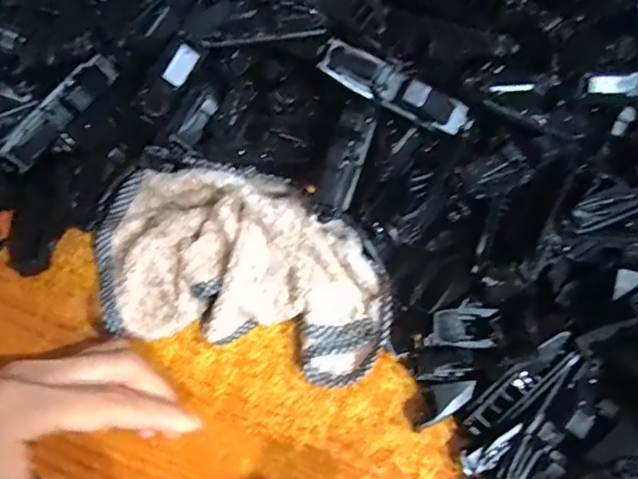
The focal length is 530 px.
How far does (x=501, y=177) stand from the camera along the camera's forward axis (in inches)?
10.12

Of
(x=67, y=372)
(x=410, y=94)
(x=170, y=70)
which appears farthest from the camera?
(x=170, y=70)

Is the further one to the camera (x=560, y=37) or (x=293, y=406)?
(x=293, y=406)

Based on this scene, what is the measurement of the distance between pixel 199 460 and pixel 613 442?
0.633ft

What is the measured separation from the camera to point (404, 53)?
271mm

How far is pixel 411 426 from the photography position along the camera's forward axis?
27.2 centimetres

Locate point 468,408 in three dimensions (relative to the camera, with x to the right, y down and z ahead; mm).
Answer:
(75, 85, 264)

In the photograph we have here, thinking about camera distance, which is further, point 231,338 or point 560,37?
point 231,338

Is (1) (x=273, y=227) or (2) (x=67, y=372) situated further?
(1) (x=273, y=227)

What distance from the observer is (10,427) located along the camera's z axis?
0.20 meters

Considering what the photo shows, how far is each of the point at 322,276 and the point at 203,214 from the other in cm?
7.6

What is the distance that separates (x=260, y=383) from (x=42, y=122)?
0.18 metres

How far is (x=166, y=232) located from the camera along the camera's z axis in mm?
290

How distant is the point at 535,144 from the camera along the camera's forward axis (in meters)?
0.27

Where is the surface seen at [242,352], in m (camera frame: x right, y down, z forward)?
(-0.041, 0.061, 0.284)

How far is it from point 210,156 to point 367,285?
0.12 m

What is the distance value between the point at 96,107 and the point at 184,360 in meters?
0.15

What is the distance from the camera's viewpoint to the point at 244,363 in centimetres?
28.2

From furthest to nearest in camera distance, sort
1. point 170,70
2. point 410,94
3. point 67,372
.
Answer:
1. point 170,70
2. point 410,94
3. point 67,372

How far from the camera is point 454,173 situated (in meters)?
0.26

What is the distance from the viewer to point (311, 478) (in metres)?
0.26

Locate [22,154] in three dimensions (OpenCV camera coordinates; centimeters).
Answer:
(-15.6, -4.5, 27.7)

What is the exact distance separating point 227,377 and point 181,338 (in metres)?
0.03
